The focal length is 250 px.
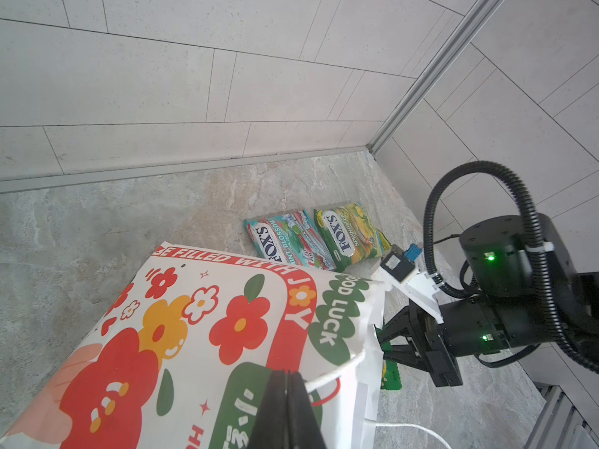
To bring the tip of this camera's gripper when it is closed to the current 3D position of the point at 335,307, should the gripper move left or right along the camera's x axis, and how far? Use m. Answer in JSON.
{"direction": "right", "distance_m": 0.030}

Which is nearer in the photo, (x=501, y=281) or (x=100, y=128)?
(x=501, y=281)

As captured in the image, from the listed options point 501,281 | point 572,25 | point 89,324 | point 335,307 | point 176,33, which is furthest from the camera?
point 572,25

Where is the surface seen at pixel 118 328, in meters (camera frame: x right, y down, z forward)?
(-0.151, 0.081, 0.194)

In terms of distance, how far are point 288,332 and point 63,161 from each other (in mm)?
472

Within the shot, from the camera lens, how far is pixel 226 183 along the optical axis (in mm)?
509

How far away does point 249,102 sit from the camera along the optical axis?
1.614 ft

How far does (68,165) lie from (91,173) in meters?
0.038

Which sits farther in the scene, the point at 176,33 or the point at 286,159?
the point at 286,159

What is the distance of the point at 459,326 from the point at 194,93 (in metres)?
0.492

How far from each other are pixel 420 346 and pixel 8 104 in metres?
0.589

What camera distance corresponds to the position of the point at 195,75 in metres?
0.399

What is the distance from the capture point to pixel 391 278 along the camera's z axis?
1.054 ft

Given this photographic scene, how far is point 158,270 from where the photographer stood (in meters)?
0.235

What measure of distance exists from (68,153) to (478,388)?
844mm

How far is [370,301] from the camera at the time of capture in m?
0.159

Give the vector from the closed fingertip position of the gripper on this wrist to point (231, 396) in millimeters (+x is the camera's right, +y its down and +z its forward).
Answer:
(-32, 39, 49)

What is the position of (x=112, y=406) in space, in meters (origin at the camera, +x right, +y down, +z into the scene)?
(-0.126, 0.114, 0.154)

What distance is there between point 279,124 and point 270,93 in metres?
0.082

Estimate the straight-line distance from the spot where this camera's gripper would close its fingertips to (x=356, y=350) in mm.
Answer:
53

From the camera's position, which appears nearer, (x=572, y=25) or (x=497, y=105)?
(x=572, y=25)

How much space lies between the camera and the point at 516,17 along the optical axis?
58.1cm

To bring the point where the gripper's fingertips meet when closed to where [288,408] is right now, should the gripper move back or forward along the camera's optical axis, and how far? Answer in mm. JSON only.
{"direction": "back", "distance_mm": 21}

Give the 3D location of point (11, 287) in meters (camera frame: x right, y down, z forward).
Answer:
(-0.361, 0.073, 0.283)

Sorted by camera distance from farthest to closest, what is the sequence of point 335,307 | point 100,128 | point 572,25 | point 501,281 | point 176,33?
1. point 572,25
2. point 100,128
3. point 176,33
4. point 501,281
5. point 335,307

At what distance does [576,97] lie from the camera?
537 millimetres

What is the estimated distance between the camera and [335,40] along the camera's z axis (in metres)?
0.489
